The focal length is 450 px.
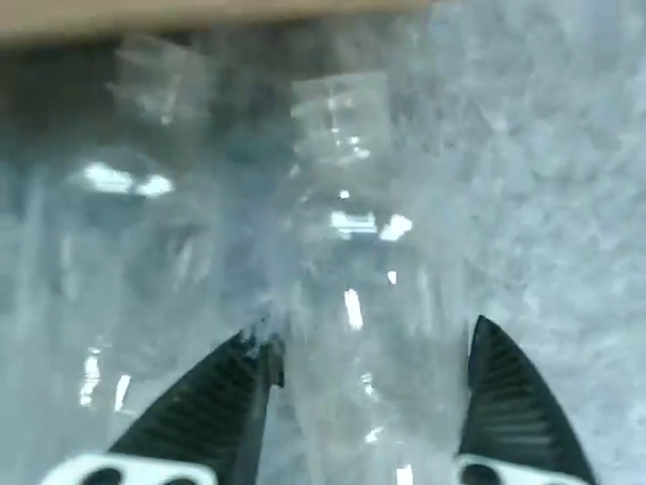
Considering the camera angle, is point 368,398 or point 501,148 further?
point 368,398

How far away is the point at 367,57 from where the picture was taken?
0.106 m

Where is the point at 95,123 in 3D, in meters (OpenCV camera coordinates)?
(-0.059, -0.029, 0.113)

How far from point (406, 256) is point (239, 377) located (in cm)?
5.2

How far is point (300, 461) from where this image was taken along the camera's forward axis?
0.146 metres

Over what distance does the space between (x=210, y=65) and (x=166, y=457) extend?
8.4 cm

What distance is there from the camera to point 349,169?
0.114 meters

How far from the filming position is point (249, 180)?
0.381 feet

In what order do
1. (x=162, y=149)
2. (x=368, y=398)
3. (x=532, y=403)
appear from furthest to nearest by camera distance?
1. (x=368, y=398)
2. (x=162, y=149)
3. (x=532, y=403)

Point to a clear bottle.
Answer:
(342, 222)

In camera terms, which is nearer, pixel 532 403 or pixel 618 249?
pixel 532 403

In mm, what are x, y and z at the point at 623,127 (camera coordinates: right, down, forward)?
(68, -27, 107)

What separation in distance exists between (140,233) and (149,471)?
0.218 feet

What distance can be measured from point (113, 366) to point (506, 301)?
11.5 cm

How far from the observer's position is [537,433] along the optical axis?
3.33 inches

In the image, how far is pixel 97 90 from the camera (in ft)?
0.362

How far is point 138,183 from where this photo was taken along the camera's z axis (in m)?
0.118

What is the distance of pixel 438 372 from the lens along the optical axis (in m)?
0.132
